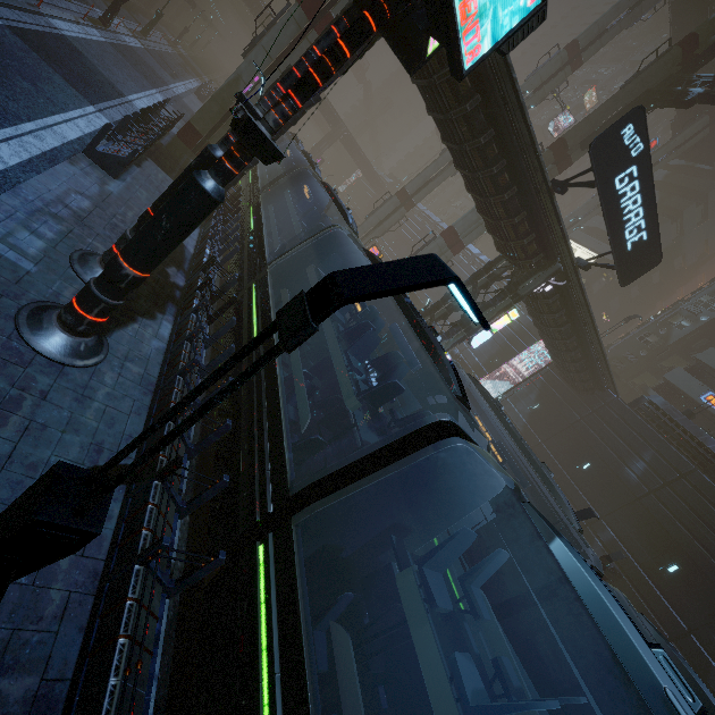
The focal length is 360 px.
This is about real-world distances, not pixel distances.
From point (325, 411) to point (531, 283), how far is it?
15543 millimetres

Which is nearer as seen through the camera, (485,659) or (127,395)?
(127,395)

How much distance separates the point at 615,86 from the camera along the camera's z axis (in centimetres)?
6240

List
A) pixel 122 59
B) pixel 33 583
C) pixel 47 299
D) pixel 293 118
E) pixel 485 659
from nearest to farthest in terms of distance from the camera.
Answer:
pixel 33 583, pixel 47 299, pixel 485 659, pixel 293 118, pixel 122 59

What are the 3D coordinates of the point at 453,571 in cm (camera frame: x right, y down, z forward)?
(258, 576, 981)

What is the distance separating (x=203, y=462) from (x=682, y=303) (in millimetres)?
47008

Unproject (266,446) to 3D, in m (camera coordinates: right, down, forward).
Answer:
(-1.65, 1.61, 6.55)

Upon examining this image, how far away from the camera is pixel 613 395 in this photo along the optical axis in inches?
1025

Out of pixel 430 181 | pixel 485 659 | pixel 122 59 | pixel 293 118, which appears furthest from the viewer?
pixel 430 181

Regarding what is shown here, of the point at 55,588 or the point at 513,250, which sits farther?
the point at 513,250

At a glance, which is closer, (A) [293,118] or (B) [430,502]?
(B) [430,502]

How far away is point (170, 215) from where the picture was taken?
18.2ft

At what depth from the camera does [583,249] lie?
47.5m

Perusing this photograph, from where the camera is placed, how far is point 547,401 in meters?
28.8

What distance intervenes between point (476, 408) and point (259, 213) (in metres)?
24.3

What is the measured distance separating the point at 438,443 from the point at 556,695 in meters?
7.90

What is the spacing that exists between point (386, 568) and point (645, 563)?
73.2 feet

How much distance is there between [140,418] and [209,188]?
4.31m

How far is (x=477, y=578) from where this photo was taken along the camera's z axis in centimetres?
514

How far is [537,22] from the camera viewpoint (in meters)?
5.46

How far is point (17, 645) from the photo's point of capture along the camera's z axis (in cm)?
380

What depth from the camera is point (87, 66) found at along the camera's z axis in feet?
51.7

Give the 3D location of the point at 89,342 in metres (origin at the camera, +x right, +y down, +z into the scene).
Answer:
(-4.86, -0.28, 6.56)
